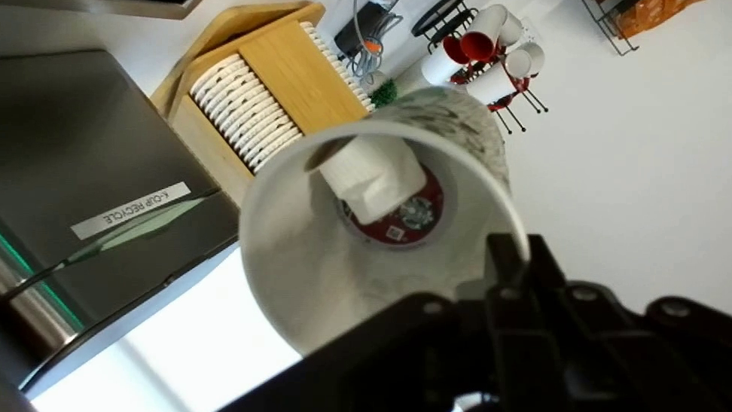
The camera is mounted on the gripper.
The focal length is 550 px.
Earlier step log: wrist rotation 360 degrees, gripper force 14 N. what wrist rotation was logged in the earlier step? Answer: 360 degrees
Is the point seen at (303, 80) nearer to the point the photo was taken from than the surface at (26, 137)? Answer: No.
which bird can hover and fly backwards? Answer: The hummingbird
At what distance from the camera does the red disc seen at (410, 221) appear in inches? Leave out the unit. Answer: 8.9
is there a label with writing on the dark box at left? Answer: Yes, a white label is stuck on it.
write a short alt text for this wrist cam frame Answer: A gripper holds a white container with coffee pods inside, above a counter with mugs on a rack.
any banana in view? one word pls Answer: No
